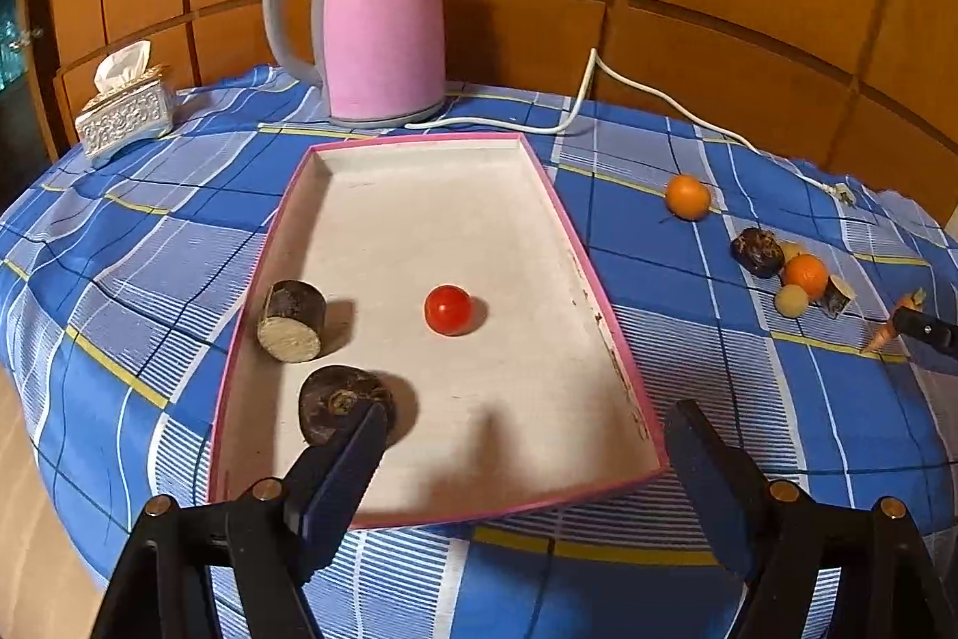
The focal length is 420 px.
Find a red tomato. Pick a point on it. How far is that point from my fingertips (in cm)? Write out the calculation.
Where the fingertips would meet: pixel (523, 397), depth ≈ 13.1 cm
Red tomato: pixel (445, 306), depth ≈ 20.9 cm
Ahead = object depth - fingertip depth = 20.9 - 13.1 = 7.8 cm
Right of the fingertips ≈ -3.9 cm
Down from the fingertips ≈ -2.5 cm
Distance = sqrt(ahead^2 + right^2 + down^2) = sqrt(7.8^2 + (-3.9)^2 + (-2.5)^2) = 9.1 cm
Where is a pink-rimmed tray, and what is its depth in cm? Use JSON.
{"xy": [529, 411], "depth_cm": 19.6}
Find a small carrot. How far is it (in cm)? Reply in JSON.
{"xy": [882, 340], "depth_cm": 25.7}
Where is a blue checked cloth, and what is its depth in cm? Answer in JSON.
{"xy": [609, 571], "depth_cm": 14.5}
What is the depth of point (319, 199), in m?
0.304
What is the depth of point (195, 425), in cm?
16.0
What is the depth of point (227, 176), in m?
0.338
